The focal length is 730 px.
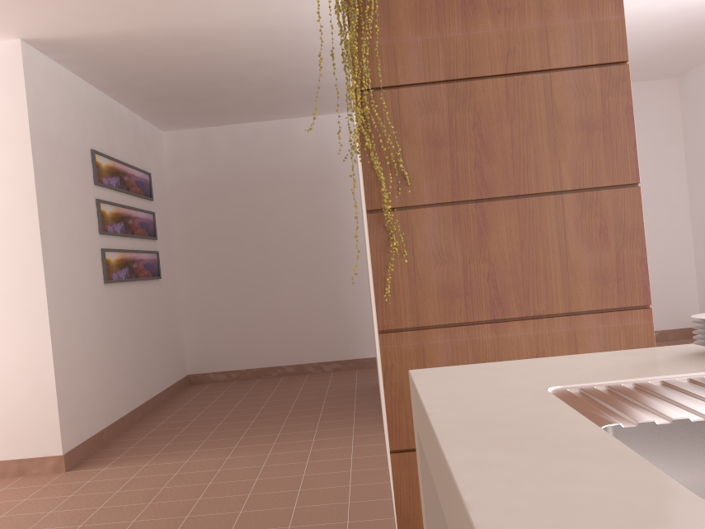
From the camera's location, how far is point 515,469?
0.79m

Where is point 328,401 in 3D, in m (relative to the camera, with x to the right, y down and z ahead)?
(-0.18, 1.05, 5.58)

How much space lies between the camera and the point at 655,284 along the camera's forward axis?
710cm

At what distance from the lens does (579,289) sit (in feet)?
7.91

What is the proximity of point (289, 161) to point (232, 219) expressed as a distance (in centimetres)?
80

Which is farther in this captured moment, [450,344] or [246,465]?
[246,465]

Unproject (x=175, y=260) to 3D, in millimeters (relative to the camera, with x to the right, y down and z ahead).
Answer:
(-1734, -40, 7120)

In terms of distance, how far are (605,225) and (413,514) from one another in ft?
3.75

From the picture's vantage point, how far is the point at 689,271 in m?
7.09

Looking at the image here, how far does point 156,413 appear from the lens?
5.78 meters

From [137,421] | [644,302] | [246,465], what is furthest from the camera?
[137,421]

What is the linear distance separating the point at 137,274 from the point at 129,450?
1721 mm

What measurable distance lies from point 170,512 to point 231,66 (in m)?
3.14

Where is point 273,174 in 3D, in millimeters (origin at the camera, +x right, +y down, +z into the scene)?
(-775, -879, 7151)

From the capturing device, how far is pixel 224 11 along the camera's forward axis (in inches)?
160

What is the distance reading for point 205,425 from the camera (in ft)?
16.8

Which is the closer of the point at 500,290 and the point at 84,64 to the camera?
the point at 500,290

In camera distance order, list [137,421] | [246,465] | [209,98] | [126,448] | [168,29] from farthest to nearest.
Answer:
[209,98]
[137,421]
[126,448]
[168,29]
[246,465]

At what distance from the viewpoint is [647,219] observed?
7096 millimetres

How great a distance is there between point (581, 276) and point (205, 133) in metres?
5.39

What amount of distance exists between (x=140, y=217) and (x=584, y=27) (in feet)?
14.8

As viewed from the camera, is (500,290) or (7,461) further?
(7,461)

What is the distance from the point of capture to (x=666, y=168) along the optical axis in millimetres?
7092
